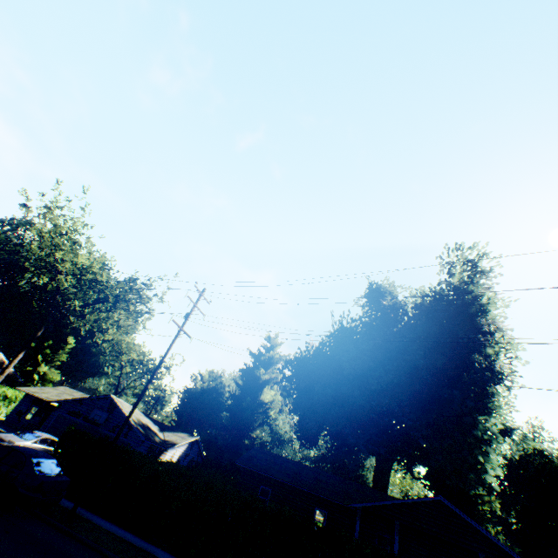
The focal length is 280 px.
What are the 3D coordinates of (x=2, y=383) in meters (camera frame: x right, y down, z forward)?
(-41.58, 15.65, 41.91)

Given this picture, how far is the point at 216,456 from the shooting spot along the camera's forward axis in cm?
3847

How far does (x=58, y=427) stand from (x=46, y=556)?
23105mm

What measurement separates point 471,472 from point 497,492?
3093 centimetres

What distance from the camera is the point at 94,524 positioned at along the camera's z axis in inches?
460

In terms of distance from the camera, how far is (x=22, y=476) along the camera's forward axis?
10.4 metres

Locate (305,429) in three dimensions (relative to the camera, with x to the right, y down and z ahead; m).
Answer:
(3.64, 20.60, 38.22)

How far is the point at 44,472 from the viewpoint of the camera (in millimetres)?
10891

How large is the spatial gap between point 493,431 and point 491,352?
7.70 meters

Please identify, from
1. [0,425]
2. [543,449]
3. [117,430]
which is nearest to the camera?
[117,430]

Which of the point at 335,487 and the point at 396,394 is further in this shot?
the point at 396,394

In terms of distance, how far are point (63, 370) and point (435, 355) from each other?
8073 cm

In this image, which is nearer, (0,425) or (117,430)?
(117,430)

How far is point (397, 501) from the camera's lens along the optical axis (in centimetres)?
1922

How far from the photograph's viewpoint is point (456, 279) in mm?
30047

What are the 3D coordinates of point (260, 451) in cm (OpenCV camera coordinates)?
(-204, 1870, 3030)

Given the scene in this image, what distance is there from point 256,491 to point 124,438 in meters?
12.6

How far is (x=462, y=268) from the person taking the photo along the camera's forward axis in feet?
99.0

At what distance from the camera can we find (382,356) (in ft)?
78.8

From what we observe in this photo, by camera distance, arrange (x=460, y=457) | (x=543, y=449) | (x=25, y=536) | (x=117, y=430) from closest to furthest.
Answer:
1. (x=25, y=536)
2. (x=460, y=457)
3. (x=117, y=430)
4. (x=543, y=449)

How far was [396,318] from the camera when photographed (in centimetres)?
3534

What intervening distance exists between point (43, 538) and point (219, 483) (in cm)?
671

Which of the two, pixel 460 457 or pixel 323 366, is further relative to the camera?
pixel 323 366
